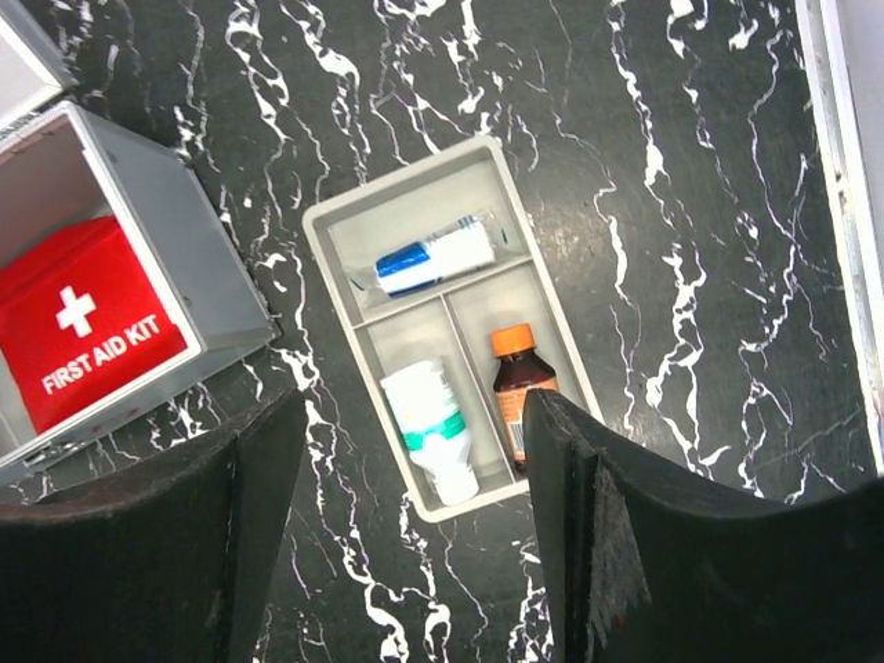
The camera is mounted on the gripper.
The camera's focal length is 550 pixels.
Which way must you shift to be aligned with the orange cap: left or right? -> right
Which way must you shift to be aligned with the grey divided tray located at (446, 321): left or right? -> right
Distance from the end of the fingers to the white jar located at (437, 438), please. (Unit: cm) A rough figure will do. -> 22
